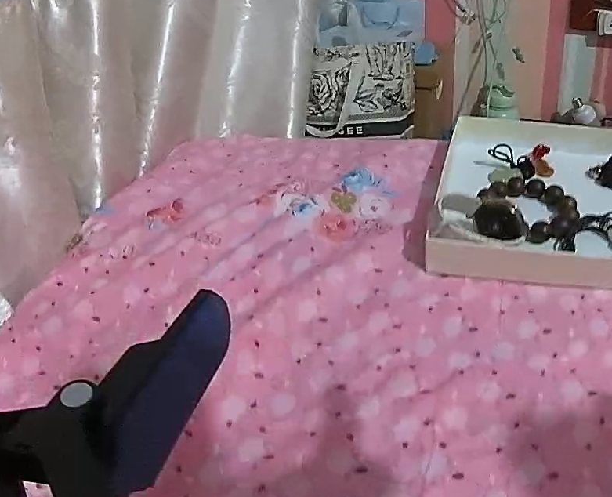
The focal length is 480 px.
Using depth, how far is the spot at (450, 87) from the white shallow tray at pixel (606, 273) in cm?
100.0 cm
Need to know the nearer one: the white shallow tray at pixel (606, 273) or the spot at (209, 461).
the spot at (209, 461)
Distance to the spot at (450, 87) exceeds distance to the spot at (534, 180) by how much in cm?
76.7 cm
